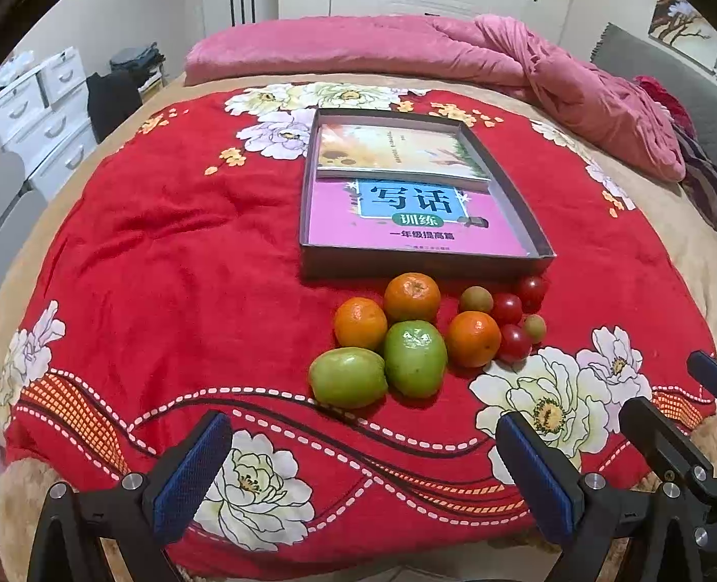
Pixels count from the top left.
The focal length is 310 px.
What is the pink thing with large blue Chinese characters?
It is a Chinese writing practice book.

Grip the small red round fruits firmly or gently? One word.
Gently

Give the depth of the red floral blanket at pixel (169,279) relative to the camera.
24 cm.

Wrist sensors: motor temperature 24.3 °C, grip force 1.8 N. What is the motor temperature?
24.3 °C

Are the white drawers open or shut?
The white drawers are shut.

